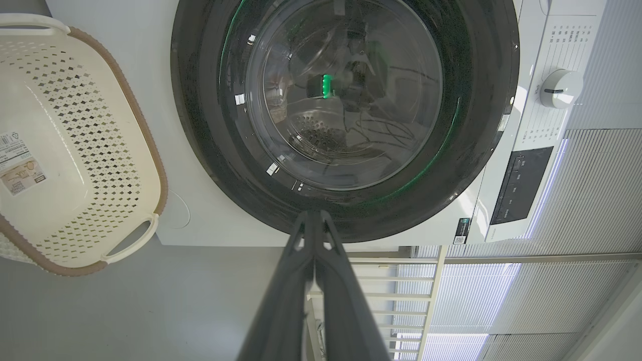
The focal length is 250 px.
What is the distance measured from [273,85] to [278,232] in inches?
10.72

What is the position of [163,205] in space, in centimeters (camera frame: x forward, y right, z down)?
(40.7, -26.1, 5.2)

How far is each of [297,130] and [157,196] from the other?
26.0cm

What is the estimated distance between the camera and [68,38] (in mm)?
276

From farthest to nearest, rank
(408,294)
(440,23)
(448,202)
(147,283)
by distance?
1. (408,294)
2. (147,283)
3. (448,202)
4. (440,23)

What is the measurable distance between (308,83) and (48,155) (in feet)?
1.332

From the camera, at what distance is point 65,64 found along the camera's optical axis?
1.031 feet

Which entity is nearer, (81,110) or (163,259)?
(81,110)

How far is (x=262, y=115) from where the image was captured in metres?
0.385

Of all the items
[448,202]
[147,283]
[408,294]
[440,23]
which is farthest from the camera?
[408,294]

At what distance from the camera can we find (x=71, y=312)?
0.366m

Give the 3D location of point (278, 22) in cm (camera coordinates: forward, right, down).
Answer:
(32.9, -5.6, -20.7)

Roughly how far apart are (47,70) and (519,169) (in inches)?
28.05

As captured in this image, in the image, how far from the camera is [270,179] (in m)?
0.394

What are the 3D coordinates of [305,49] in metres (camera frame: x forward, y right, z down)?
(0.348, -0.020, -0.178)

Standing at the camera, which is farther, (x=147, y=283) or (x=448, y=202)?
(x=147, y=283)

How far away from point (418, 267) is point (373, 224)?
1290 mm

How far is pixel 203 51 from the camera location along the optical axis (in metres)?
0.308

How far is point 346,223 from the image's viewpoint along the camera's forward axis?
15.86 inches

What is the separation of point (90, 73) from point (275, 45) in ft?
0.861

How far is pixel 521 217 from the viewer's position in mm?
437

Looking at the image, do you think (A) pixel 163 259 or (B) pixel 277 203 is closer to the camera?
(B) pixel 277 203

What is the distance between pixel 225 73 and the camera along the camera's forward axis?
1.067ft
